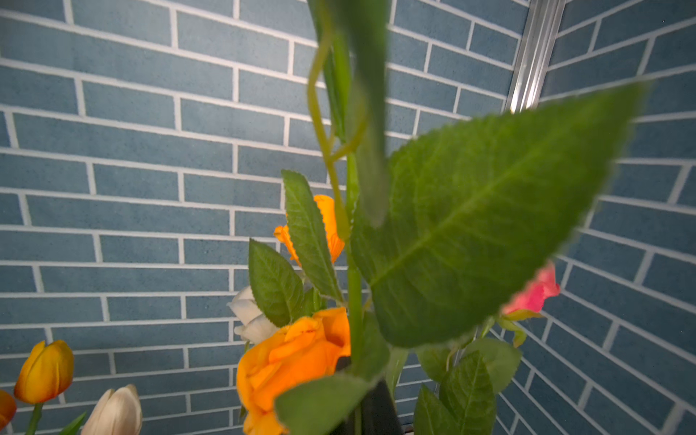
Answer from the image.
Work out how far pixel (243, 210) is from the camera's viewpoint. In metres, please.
0.344 m
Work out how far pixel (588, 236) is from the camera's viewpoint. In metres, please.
0.318 m
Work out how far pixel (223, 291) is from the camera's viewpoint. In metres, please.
0.368 m
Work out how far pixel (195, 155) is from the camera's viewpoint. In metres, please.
0.312 m
